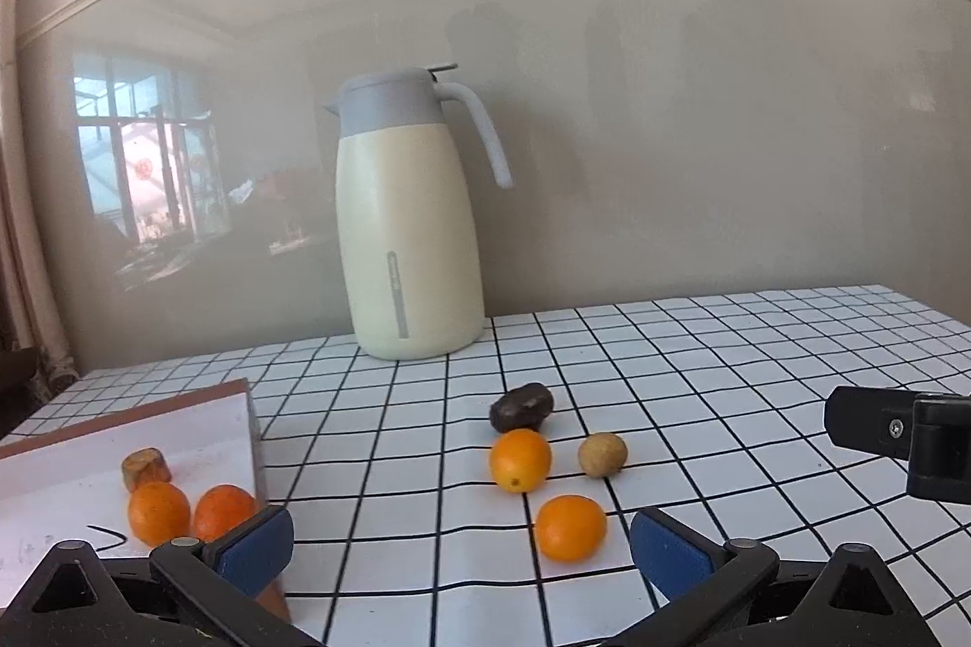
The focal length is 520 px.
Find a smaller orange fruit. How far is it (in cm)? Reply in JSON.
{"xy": [522, 452], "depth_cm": 26.4}
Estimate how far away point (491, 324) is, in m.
0.542
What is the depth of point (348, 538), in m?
0.256
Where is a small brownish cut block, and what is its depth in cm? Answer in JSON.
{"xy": [144, 465], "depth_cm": 29.4}
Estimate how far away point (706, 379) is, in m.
0.371
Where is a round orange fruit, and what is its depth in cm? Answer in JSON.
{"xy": [568, 528], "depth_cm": 21.4}
